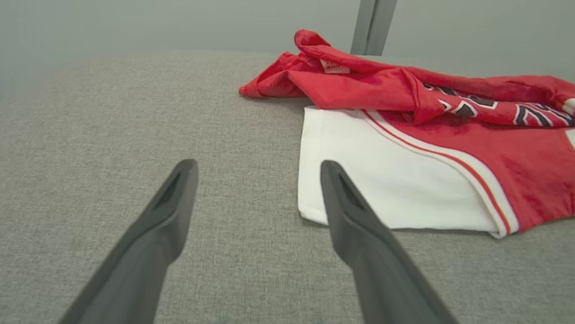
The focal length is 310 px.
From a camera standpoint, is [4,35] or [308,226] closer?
[308,226]

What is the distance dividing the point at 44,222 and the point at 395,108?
0.282 metres

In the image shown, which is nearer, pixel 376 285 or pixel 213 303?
pixel 376 285

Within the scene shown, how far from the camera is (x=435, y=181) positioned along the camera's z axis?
21.8 centimetres

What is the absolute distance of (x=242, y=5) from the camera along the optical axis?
64.8 centimetres

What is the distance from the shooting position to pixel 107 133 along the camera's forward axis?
0.254 meters

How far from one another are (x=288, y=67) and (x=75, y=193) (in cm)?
22.9

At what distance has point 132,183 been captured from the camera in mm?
212

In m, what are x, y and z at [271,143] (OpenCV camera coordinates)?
(-0.013, -0.017, 0.257)

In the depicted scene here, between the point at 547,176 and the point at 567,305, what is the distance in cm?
8.1

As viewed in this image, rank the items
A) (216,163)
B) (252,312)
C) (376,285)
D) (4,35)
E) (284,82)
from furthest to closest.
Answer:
(4,35) > (284,82) > (216,163) > (252,312) > (376,285)

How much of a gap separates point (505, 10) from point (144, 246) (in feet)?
2.900

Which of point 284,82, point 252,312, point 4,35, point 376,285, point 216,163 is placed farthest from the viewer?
point 4,35

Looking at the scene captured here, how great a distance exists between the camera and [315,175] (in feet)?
0.743

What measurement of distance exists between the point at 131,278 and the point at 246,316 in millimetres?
113

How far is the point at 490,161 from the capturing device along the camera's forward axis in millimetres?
222

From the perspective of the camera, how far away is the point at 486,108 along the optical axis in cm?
26.9

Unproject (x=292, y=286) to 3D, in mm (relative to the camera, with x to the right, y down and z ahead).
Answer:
(3, 69, 173)

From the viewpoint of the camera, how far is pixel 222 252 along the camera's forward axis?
7.15 inches

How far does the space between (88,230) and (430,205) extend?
224 millimetres

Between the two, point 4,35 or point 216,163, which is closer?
point 216,163

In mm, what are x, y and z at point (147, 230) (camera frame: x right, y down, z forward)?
(-34, 17, 70)

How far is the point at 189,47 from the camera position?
2.281ft
